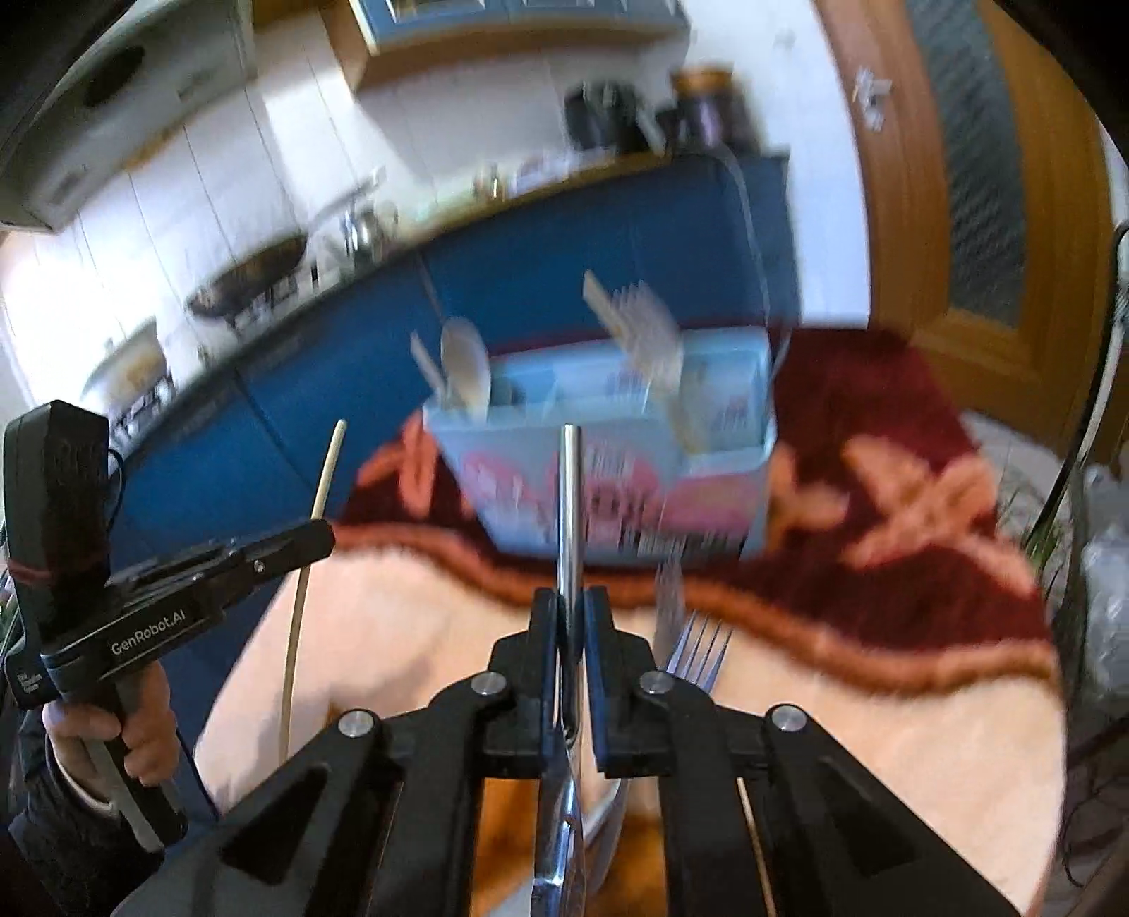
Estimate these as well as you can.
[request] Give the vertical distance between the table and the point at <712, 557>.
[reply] 1.5 centimeters
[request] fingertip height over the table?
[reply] 10.7 centimeters
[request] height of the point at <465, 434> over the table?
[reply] 10.4 centimeters
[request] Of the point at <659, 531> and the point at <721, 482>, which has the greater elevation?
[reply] The point at <721, 482>
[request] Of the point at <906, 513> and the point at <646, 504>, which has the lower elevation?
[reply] The point at <906, 513>
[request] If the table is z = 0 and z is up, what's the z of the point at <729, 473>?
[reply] 7.3 centimeters
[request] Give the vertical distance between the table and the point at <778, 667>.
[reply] 0.0 centimeters
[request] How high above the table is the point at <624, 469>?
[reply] 8.0 centimeters
